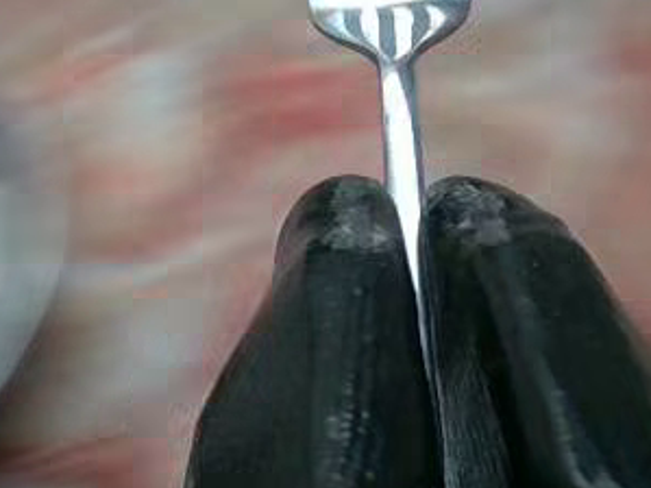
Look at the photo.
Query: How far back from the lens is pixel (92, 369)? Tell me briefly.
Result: The distance from the camera to pixel (92, 369) is 7.7 inches.
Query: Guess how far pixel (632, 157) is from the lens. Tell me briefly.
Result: From the lens, pixel (632, 157) is about 9.2 inches away.
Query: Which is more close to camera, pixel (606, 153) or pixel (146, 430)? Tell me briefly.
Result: Measured from the camera, the closer of pixel (606, 153) and pixel (146, 430) is pixel (146, 430).
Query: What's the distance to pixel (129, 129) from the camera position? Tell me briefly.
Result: The depth of pixel (129, 129) is 10.2 inches.
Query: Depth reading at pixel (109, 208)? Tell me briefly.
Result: Along the camera's viewing axis, pixel (109, 208) is 9.2 inches out.
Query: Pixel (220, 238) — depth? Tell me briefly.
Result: Pixel (220, 238) has a depth from the camera of 8.8 inches.
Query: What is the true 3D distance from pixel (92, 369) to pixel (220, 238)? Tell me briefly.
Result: Between pixel (92, 369) and pixel (220, 238), the distance is 1.9 inches.
